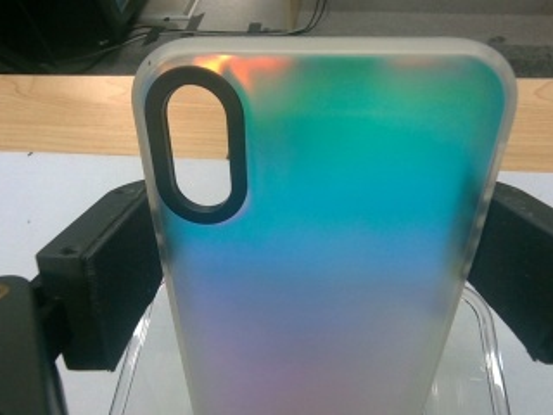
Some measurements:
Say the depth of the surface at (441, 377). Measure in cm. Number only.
15.7
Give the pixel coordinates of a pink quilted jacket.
can't see any pink quilted jacket
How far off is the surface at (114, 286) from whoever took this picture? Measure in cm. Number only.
7.3
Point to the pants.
pants not found
